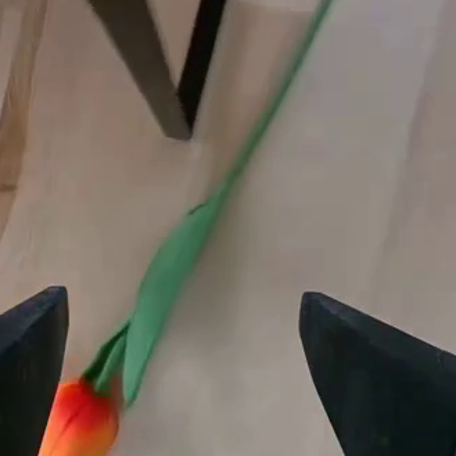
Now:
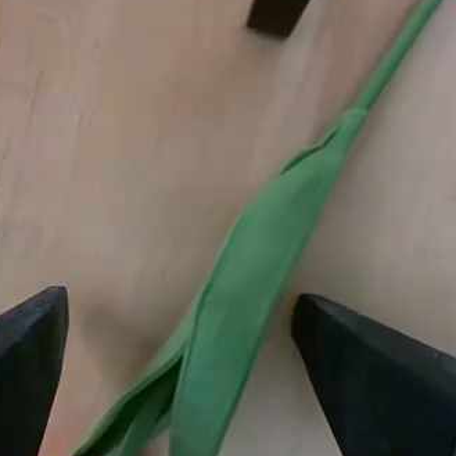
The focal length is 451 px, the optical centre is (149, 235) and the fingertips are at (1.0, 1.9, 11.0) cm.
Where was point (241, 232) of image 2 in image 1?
[162, 253]
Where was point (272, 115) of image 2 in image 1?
[183, 184]
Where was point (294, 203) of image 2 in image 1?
[190, 237]
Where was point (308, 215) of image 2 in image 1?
[198, 243]
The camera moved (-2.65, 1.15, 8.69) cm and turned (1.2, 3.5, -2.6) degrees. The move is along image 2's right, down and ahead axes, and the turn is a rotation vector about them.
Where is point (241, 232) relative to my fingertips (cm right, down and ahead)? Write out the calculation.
Same point in image 1: (162, 253)
Lens distortion: small
Without the rotation = (162, 253) rotated by (-1.2, -3.5, 2.6) degrees = (133, 262)
Parallax in x = 133 − 241 = -108 px
Pixels from centre = 133 − 149 = -16 px
Depth = (focal length × move right − pixels from centre × move ahead) ÷ parallax = (451 × (-2.65) − (-16) × 8.69) ÷ (-108) = (-1195.15 − (-139.04)) ÷ (-108) = -1056.11 ÷ (-108) = 9.8 cm
Right of the camera = (x − centre x) × depth ÷ focal length = (241 − 149) × 9.8 ÷ 451 = 2.0 cm
Down from the camera = (y − centre y) × depth ÷ focal length = (232 − 235) × 9.8 ÷ 451 = -0.1 cm
From the fingertips = (right, down, depth) − fingertips = (2.0, -0.1, 9.8) − (1.0, 1.9, 11.0) = (1.0, -2.0, -1.2) cm
If I closed now, would that point be between the fingertips? no
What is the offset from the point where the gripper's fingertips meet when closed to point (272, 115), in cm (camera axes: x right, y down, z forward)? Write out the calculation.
Same point in image 1: (183, 184)
Lens distortion: small
Without the rotation = (183, 184) rotated by (-1.2, -3.5, 2.6) degrees = (157, 195)
Parallax in x = 157 − 272 = -115 px
Pixels from centre = 157 − 149 = 8 px
Depth = (focal length × move right − pixels from centre × move ahead) ÷ parallax = (451 × (-2.65) − 8 × 8.69) ÷ (-115) = (-1195.15 − 69.52) ÷ (-115) = -1264.67 ÷ (-115) = 11.0 cm
Right of the camera = (x − centre x) × depth ÷ focal length = (272 − 149) × 11.0 ÷ 451 = 3.0 cm
Down from the camera = (y − centre y) × depth ÷ focal length = (115 − 235) × 11.0 ÷ 451 = -2.9 cm
From the fingertips = (right, down, depth) − fingertips = (3.0, -2.9, 11.0) − (1.0, 1.9, 11.0) = (2.0, -4.8, 0.0) cm
If I closed now, would that point be between the fingertips? no
